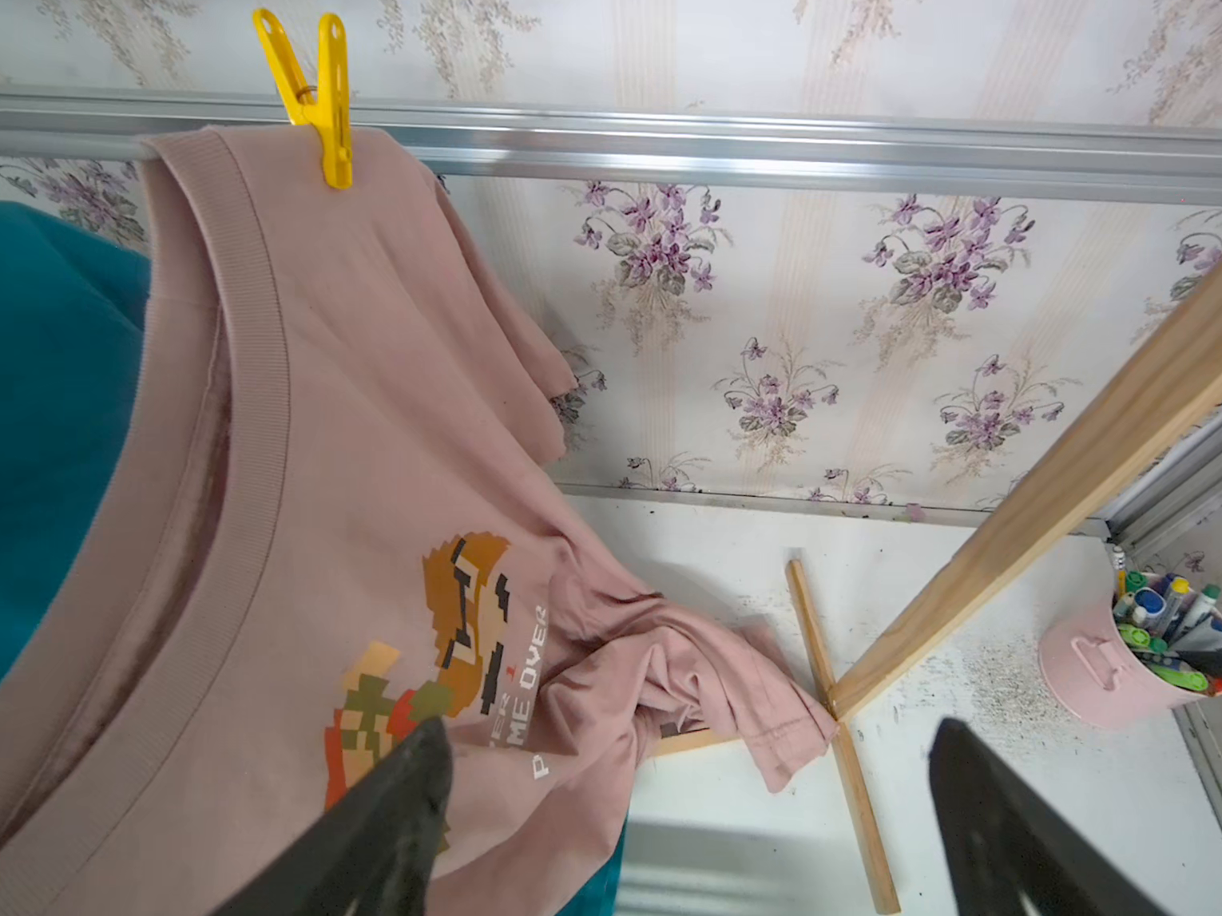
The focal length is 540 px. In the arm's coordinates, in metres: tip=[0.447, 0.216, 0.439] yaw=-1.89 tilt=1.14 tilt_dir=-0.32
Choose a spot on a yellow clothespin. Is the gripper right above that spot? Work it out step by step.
Yellow clothespin: at (323, 110)
Where the gripper would land: (687, 870)
Offset right in the image ≈ -0.138 m
Offset up in the image ≈ 0.198 m
Image right, in the arm's axes = (cos(yaw), sin(yaw)) = (cos(-1.89), sin(-1.89)) = (-0.314, -0.949)
Image up, in the arm's axes = (-sin(yaw), cos(yaw)) = (0.949, -0.314)
Move = offset right × image right + offset up × image up = -0.138 × (-0.314, -0.949) + 0.198 × (0.949, -0.314) = (0.231, 0.069) m
Goal = tip + move = (0.447, 0.216) + (0.231, 0.069) = (0.678, 0.285) m
Distance to move = √(0.231² + 0.069²) = 0.241 m
Lined up (within 0.02 m)? 0.241 ≥ 0.02, so no
